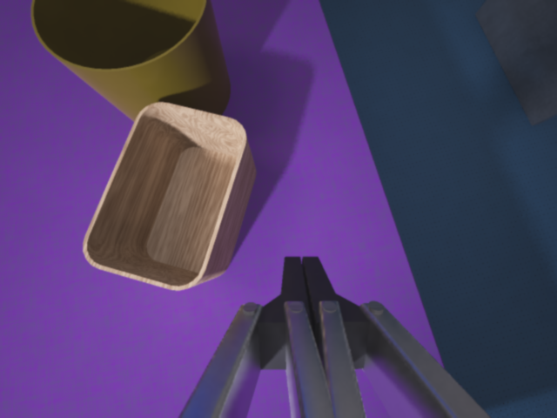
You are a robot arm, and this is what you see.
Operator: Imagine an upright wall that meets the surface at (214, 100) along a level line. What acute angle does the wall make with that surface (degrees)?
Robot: 3°
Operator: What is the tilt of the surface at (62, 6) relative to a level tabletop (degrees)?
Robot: 88°
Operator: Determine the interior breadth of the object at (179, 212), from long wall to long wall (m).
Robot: 0.09 metres
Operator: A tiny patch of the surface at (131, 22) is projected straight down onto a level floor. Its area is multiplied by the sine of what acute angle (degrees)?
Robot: 3°
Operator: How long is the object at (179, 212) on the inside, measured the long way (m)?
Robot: 0.13 metres
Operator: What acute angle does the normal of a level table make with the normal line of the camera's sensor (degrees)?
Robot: 11°
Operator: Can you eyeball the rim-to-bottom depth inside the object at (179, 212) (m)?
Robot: 0.07 metres
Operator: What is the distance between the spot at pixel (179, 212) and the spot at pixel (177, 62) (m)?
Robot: 0.14 metres
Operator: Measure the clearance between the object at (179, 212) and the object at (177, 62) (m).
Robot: 0.01 metres
